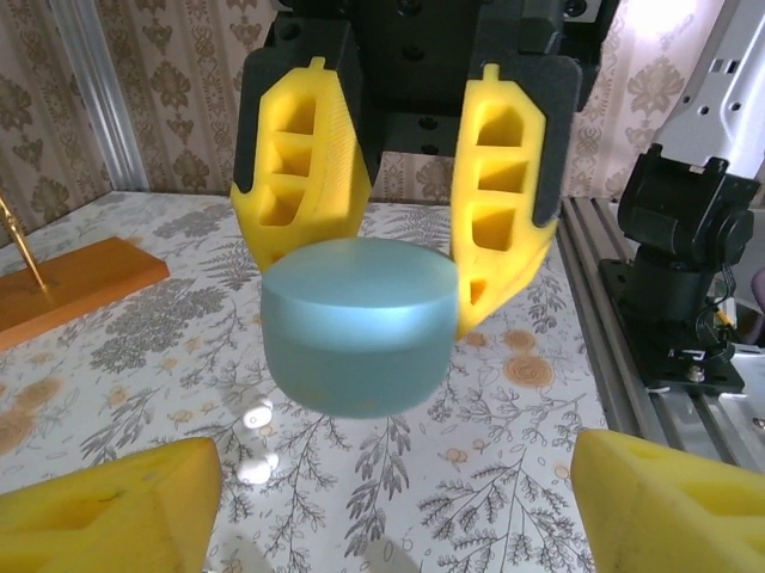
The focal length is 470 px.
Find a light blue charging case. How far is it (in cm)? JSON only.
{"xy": [360, 310], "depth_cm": 7.6}
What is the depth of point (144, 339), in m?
0.427
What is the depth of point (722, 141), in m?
0.322
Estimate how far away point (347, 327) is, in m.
0.077
